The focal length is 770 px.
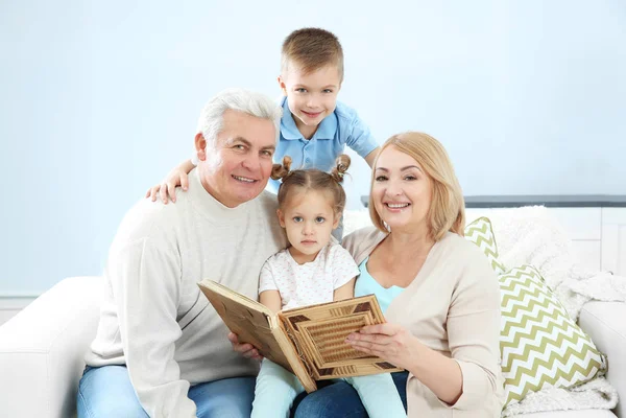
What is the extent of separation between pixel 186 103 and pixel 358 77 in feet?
2.80

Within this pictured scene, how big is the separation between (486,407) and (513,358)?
0.37 metres

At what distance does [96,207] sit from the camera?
3836 mm

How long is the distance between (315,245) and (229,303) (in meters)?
0.39

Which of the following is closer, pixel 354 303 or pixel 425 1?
pixel 354 303

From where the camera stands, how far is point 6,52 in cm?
380

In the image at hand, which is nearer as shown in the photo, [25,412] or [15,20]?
[25,412]

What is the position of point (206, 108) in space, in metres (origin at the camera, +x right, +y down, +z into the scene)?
(-0.28, -0.26, 1.98)

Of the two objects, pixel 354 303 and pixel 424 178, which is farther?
pixel 424 178

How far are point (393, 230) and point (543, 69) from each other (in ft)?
6.56

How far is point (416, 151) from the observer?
1.97m

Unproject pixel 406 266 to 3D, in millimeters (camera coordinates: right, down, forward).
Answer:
(246, 153, 2027)

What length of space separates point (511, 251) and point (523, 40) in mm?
1526

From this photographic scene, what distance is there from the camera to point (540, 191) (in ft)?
12.4

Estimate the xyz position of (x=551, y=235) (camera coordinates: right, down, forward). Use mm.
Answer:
(801, 89, 2582)

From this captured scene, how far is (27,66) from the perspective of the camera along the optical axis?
3799mm

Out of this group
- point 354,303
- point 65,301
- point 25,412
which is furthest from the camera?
point 65,301

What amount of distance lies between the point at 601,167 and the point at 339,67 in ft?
6.33

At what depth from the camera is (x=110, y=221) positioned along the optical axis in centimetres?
384

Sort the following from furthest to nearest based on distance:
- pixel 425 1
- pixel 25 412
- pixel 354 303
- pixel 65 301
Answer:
1. pixel 425 1
2. pixel 65 301
3. pixel 25 412
4. pixel 354 303

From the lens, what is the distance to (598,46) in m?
3.70

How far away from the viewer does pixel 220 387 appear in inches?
80.0

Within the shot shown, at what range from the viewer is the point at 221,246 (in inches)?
79.7
